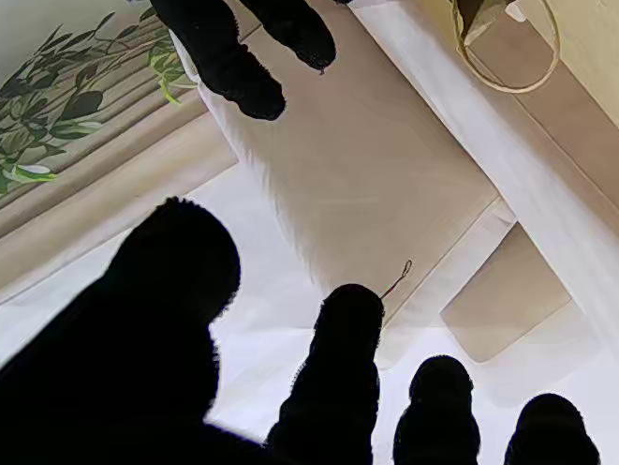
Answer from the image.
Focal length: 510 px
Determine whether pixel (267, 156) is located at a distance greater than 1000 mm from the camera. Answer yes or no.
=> no
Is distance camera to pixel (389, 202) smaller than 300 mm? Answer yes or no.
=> no
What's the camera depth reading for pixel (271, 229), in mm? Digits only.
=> 609
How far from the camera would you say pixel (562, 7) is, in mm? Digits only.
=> 345
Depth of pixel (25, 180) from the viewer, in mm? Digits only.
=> 709
